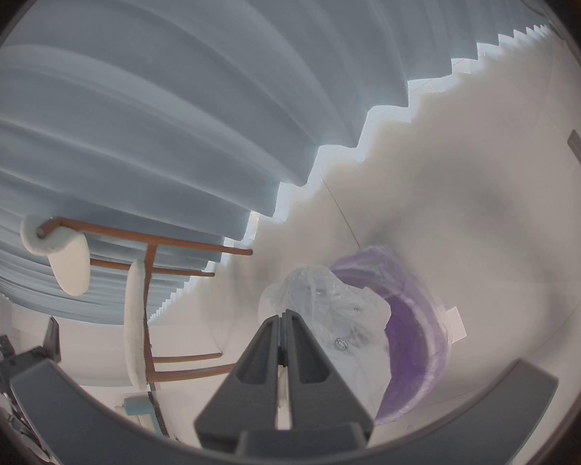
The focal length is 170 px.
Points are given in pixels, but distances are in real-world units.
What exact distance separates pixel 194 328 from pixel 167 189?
0.92m

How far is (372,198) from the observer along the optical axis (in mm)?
442

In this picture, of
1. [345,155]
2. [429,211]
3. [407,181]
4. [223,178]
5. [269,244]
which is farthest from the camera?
[269,244]

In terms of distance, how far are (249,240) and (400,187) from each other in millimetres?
606

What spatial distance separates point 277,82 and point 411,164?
402mm

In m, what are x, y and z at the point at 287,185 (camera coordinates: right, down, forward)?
(-0.012, -0.188, 0.661)

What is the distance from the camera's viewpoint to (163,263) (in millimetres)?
693

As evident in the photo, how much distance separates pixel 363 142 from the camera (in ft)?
1.60

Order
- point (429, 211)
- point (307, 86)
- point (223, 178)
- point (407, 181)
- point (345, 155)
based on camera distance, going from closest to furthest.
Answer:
point (307, 86) → point (429, 211) → point (407, 181) → point (223, 178) → point (345, 155)

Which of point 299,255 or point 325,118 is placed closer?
point 325,118

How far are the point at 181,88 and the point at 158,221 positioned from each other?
1.418 feet

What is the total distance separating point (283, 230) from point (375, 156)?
0.40 metres

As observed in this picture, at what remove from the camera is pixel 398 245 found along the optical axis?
37.4 cm

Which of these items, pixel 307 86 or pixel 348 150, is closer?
pixel 307 86

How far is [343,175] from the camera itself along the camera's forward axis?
0.52 meters

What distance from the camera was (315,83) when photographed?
279 millimetres

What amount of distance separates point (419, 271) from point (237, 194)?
53.6 centimetres

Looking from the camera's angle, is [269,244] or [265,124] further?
[269,244]

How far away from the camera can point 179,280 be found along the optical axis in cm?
97.6

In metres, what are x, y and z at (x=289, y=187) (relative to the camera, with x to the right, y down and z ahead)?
(-0.004, -0.178, 0.653)

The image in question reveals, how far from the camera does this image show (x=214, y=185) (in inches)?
17.31

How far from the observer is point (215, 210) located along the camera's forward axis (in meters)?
0.61

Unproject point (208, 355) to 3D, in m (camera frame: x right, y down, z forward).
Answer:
(-0.390, 0.593, 0.655)
